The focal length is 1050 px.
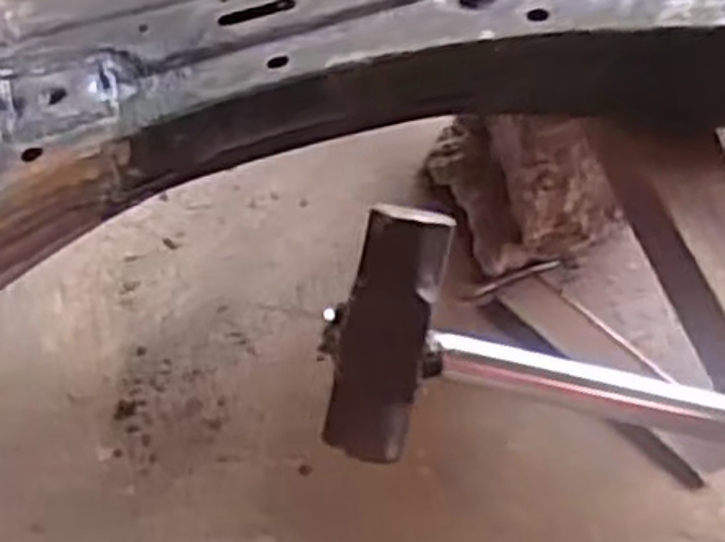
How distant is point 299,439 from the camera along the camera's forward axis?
764 millimetres

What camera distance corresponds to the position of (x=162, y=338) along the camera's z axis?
33.03 inches

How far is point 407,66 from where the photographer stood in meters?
0.646

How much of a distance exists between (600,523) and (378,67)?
0.336 m

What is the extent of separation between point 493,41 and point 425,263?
24.8 cm

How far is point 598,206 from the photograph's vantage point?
83.7 centimetres

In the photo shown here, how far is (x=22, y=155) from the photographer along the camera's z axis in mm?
608

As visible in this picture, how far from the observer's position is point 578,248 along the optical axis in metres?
0.876

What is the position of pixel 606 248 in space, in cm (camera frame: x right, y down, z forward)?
(19.8, -1.9, 88.2)

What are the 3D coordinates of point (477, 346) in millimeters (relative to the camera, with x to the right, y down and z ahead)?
(48, 32, 455)

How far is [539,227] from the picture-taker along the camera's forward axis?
2.765 ft

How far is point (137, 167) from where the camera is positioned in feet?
2.066

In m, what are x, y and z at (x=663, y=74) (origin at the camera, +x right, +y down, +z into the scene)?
(0.180, -0.119, 0.648)

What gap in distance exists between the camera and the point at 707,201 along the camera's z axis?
0.656m

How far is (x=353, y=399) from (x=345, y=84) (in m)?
0.259
